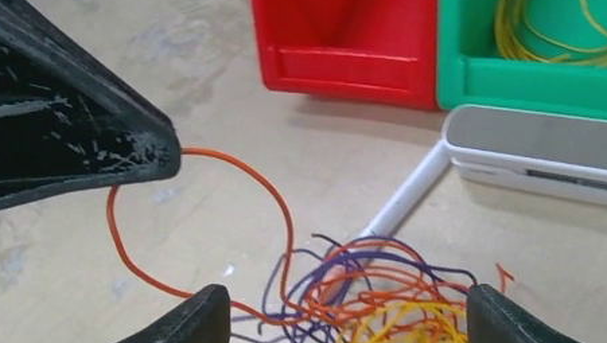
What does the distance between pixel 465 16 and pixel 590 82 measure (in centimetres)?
7.2

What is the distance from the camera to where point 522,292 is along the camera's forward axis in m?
0.283

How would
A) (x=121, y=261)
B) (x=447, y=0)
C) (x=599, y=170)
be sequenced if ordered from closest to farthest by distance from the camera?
(x=599, y=170)
(x=447, y=0)
(x=121, y=261)

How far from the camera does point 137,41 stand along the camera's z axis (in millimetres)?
519

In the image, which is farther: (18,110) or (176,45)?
(176,45)

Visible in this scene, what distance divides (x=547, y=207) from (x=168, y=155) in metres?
0.217

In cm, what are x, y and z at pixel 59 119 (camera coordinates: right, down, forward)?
(-5.7, -1.2, 14.4)

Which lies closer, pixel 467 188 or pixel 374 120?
pixel 467 188

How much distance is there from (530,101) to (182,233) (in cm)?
23.5

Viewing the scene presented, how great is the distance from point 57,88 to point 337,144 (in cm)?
25.0

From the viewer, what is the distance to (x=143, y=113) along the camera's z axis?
0.152 meters

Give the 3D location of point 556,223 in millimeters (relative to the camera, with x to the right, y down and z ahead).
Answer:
(132, 27, 293)

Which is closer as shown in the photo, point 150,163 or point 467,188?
point 150,163

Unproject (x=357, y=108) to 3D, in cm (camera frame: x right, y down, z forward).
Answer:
(3.6, -4.0, 38.5)

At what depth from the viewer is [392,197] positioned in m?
0.329

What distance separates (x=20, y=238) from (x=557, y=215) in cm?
38.9

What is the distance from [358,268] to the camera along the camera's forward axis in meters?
0.323

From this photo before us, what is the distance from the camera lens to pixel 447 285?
300 mm

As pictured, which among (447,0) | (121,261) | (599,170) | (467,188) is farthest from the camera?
(121,261)

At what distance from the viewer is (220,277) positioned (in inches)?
14.45

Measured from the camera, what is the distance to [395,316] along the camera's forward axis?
29.8 centimetres

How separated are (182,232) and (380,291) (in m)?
0.151

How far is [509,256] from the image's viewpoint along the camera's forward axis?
29.5 cm
